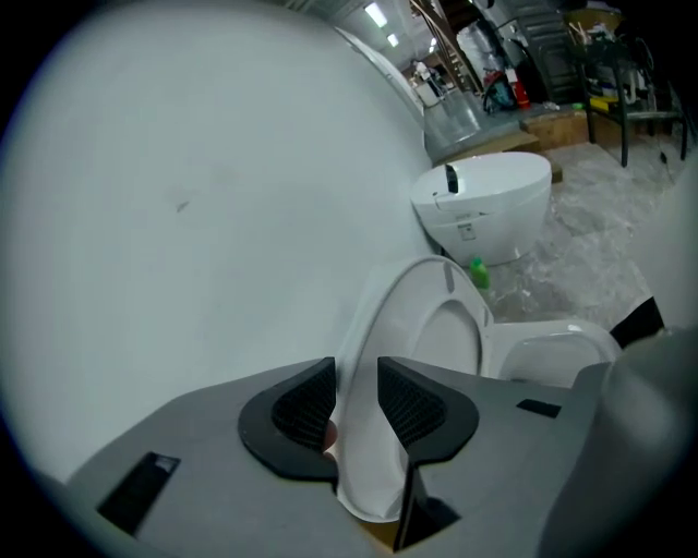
How far away from the viewer does the spot at (x=345, y=208) sit, in centimeters? Roughly is fine. 42 cm
Which object, the spot at (x=316, y=162) or the spot at (x=373, y=144), has more distance to the camera? the spot at (x=373, y=144)
How far is the spot at (x=224, y=346) from me, looking through this camera, in centimeters? Roughly is fine. 20 cm
What's the as-the-crow-flies distance from the spot at (x=292, y=259) to the spot at (x=480, y=231), in centimeters? Roughly is fine. 75 cm
Which is farther from the spot the photo was taken from, the spot at (x=480, y=231) or the spot at (x=236, y=239)? the spot at (x=480, y=231)
Calculate the distance from the spot at (x=236, y=239) to the spot at (x=224, y=346). Answer in centimeters. Roughly is fine. 17 cm
